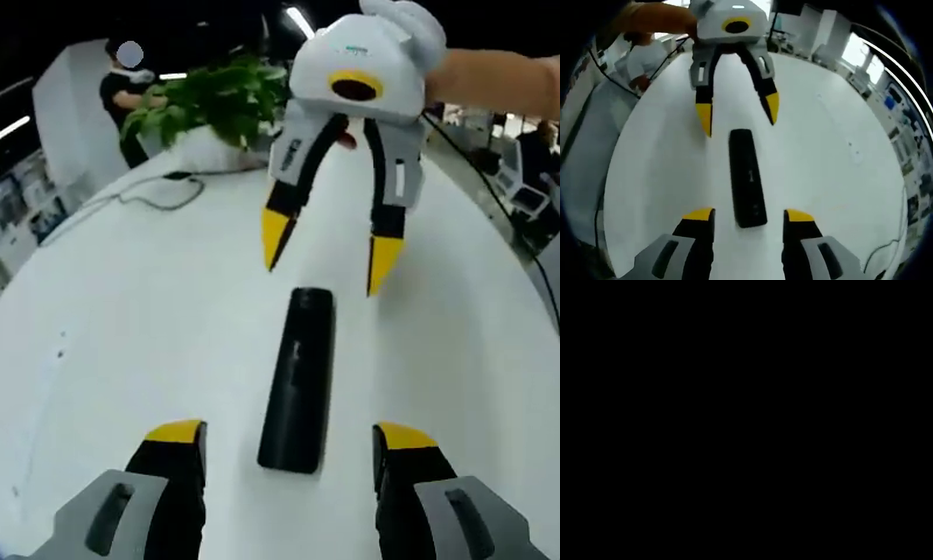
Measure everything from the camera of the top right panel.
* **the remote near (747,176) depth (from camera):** 17 centimeters.
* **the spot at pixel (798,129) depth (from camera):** 24 centimeters.
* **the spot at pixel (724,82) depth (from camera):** 30 centimeters.
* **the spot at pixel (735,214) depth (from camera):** 15 centimeters.
